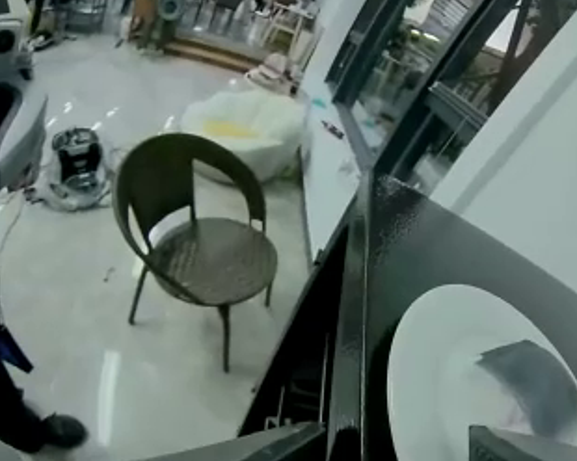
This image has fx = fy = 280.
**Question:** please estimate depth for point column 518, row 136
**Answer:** Close to 44.0cm.

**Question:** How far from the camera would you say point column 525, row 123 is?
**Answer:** About 42.3cm from the camera.

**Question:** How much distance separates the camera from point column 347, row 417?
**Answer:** The depth is 8.7cm.

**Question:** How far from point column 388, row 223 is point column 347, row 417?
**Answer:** Looks like 10.7cm.

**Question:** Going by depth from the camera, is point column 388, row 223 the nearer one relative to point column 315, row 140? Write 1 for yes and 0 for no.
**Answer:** 1

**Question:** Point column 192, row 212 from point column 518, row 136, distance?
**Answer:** 106.8cm

